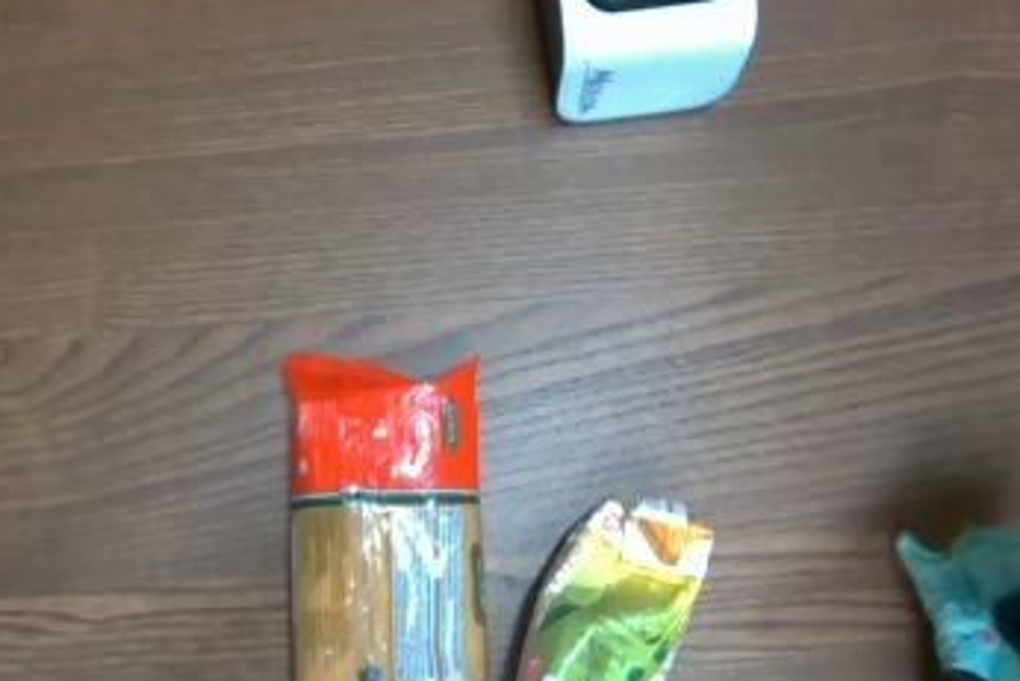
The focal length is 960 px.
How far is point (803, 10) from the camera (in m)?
0.497
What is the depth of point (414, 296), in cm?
47.0
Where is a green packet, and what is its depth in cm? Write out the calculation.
Pixel: (617, 594)
Opposite edges: (530, 628), (665, 680)
Span in pixels = √((665 - 530)² + (680 - 628)²) = 145 px
Physical span ≈ 5.9 cm
Distance = focal length × physical span / span in pixels = 960 × 5.9 / 145 = 39.1 cm
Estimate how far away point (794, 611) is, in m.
0.438
